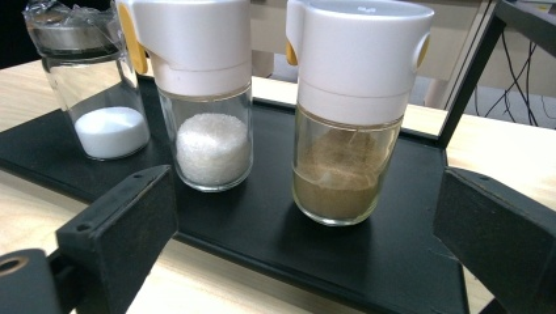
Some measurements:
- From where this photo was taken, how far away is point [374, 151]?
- approximately 15.2 centimeters
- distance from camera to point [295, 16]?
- approximately 14.3 centimeters
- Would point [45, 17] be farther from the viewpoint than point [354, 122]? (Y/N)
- Y
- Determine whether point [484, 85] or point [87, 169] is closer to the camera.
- point [87, 169]
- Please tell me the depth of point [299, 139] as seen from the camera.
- approximately 16.7 centimeters
